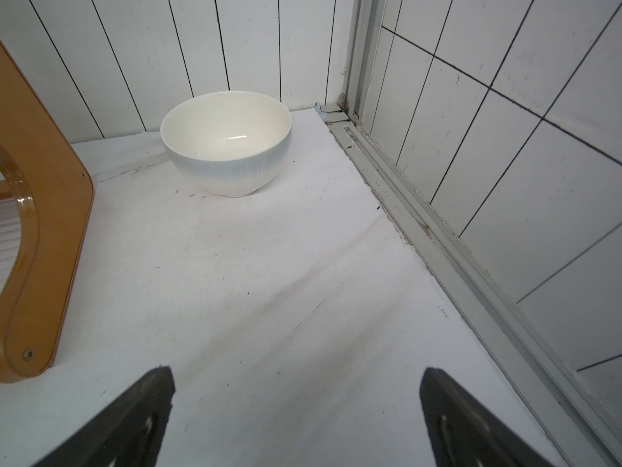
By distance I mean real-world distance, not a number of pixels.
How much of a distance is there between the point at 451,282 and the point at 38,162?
34.1 cm

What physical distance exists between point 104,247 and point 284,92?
12.59 inches

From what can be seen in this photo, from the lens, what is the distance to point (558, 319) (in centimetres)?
23.0

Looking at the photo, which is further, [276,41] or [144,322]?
[276,41]

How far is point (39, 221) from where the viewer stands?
178 mm

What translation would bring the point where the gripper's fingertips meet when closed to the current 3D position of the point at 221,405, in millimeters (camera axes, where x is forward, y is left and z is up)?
(61, 51, -47)

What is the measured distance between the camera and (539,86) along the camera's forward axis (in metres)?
0.225

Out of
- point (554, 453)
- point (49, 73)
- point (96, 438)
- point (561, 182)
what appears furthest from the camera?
point (49, 73)

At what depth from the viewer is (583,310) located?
217mm

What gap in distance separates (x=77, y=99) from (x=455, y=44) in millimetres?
451

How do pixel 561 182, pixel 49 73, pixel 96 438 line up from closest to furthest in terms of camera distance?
pixel 96 438 < pixel 561 182 < pixel 49 73

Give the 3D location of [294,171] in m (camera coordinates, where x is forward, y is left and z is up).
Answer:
(0.306, 0.020, 0.068)

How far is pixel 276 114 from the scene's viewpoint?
272mm

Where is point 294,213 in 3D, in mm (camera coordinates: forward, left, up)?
(262, 18, 19)

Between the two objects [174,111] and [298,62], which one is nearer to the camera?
[174,111]

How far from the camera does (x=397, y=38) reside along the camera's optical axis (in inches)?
13.68

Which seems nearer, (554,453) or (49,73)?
(554,453)

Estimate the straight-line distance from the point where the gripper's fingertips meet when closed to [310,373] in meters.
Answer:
0.085

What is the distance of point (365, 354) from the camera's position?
182mm

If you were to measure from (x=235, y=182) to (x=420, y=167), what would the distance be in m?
0.250

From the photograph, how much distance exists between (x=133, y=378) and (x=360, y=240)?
0.198 metres

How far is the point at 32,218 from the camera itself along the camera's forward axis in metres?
0.175

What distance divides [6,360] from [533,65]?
414 millimetres

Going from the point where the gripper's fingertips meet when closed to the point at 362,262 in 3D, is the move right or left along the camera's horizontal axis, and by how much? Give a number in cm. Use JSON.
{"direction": "right", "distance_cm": 4.9}

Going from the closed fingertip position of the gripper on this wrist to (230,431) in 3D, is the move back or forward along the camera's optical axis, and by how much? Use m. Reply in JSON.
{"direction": "forward", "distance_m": 0.054}

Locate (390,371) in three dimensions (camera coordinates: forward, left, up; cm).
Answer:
(17.7, -5.3, -8.6)

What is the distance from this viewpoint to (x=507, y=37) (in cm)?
24.0
